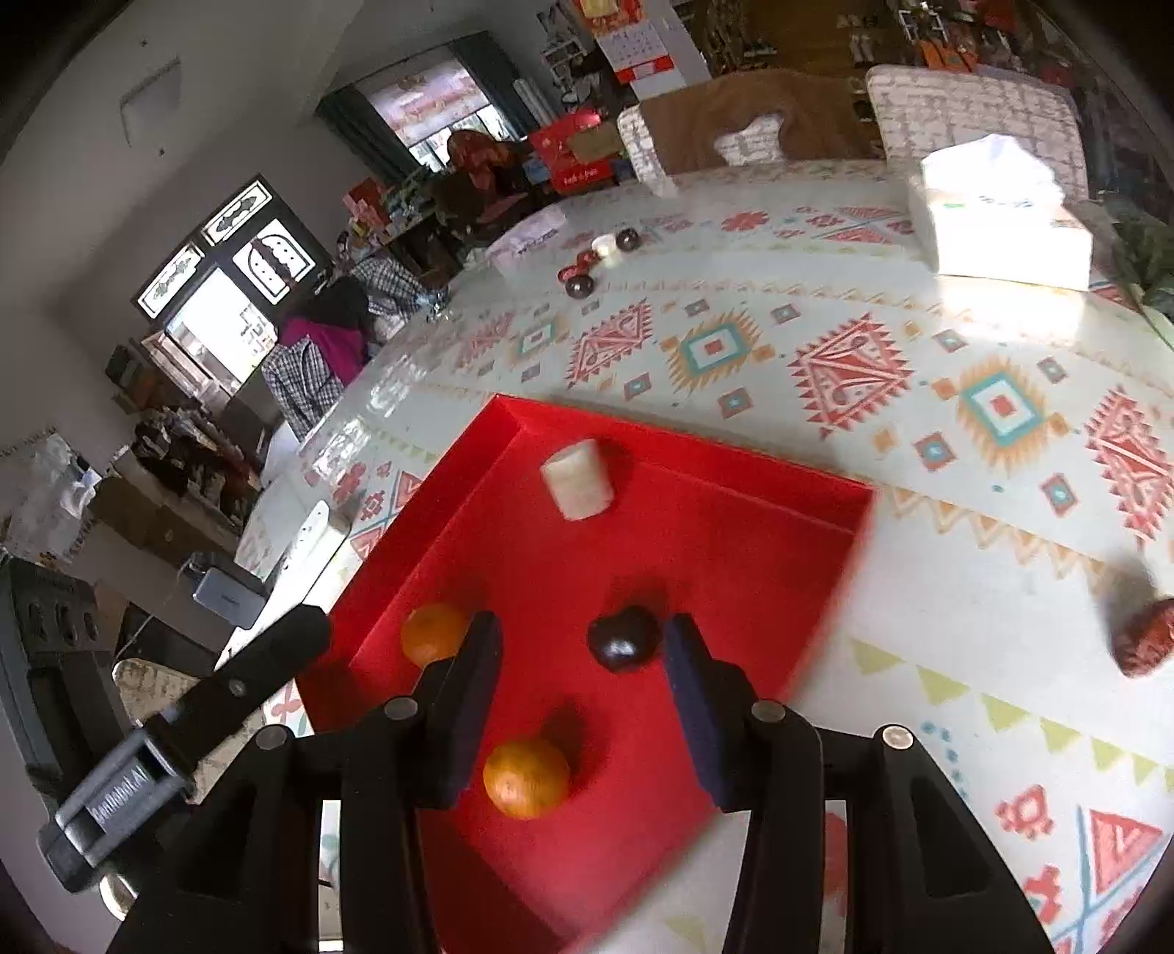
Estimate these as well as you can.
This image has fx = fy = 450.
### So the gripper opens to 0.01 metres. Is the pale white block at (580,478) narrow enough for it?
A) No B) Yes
A

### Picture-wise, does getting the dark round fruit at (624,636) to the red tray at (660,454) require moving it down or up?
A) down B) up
B

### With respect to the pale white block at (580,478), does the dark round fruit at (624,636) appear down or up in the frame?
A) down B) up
A

